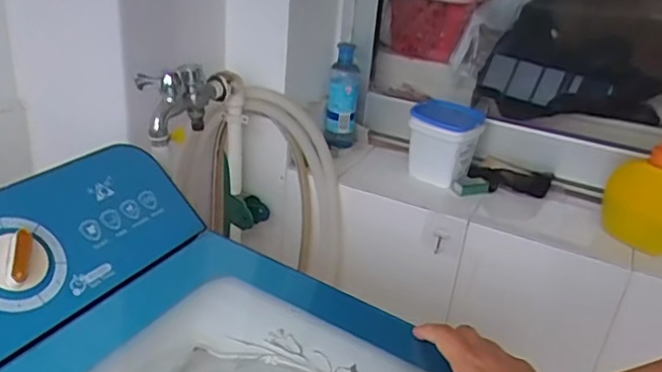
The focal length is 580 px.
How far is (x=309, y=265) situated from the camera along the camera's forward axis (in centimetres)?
92.7

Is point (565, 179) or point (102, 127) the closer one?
point (102, 127)

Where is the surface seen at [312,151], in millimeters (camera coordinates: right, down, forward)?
(-27, -50, 823)

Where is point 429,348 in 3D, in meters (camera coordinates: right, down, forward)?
(0.088, 0.146, 0.517)

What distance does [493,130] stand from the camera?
2.851 feet

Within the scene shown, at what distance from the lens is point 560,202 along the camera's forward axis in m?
0.869

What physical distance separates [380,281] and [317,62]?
367 mm

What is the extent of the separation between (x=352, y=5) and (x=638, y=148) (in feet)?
1.548

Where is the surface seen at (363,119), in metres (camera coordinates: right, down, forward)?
(0.054, -0.108, 0.945)

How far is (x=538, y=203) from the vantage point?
85.8cm

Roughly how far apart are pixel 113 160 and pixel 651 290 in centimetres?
63.7

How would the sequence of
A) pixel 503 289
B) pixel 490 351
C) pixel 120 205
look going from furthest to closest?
pixel 503 289 → pixel 120 205 → pixel 490 351

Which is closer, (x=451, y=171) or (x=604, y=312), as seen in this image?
(x=604, y=312)

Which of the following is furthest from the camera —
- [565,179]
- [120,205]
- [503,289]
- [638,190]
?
[565,179]

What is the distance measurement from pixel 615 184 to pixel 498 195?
0.557ft

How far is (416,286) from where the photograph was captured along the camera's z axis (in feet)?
2.825

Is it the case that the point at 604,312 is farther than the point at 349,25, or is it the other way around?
the point at 349,25

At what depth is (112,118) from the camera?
2.464 feet

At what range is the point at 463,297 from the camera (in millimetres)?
834

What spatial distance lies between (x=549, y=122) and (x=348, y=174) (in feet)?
1.023

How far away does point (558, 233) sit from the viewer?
2.903 ft

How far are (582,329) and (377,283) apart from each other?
294mm

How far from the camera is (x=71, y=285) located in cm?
51.6
